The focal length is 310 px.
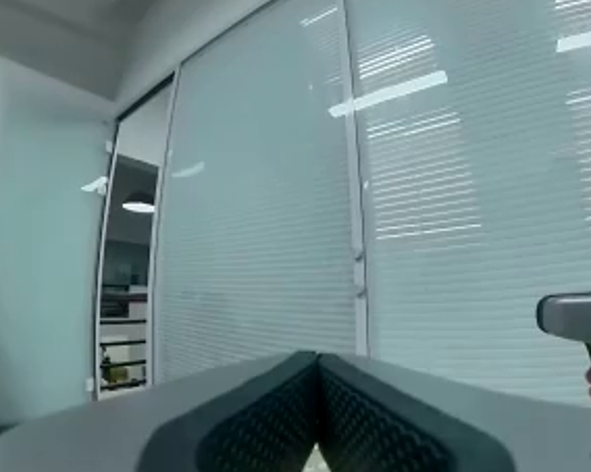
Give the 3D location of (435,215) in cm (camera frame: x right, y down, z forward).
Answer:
(35.8, -4.9, 75.2)

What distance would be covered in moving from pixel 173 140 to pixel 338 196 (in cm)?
105.4

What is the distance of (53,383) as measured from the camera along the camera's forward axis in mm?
1669

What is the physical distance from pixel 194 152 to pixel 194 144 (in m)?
0.046

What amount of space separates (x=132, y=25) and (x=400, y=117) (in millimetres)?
2741

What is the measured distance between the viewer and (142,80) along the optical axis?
6.293 ft

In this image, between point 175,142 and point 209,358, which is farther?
point 175,142

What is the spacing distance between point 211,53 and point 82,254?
1552 millimetres

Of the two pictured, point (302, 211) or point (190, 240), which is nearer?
point (302, 211)

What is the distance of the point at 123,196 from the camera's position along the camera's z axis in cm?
232.3

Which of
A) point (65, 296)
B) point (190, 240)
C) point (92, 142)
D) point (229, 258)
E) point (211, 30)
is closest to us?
point (229, 258)

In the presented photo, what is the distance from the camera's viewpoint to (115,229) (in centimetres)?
223.6

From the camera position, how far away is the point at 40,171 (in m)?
1.726

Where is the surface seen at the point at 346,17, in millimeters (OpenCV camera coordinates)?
(181, -806, 985)

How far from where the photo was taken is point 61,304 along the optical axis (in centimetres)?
178.8

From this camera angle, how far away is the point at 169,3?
6.410ft

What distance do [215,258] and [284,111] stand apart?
24.50 inches

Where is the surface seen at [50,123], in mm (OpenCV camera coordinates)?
(-1689, -729, 1776)

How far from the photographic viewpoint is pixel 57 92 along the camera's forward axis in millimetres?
1801

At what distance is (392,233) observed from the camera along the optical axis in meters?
0.818

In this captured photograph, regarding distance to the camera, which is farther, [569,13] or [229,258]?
[229,258]

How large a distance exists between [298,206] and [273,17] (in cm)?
93.7

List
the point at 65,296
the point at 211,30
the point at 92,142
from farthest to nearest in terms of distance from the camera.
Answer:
the point at 92,142
the point at 65,296
the point at 211,30
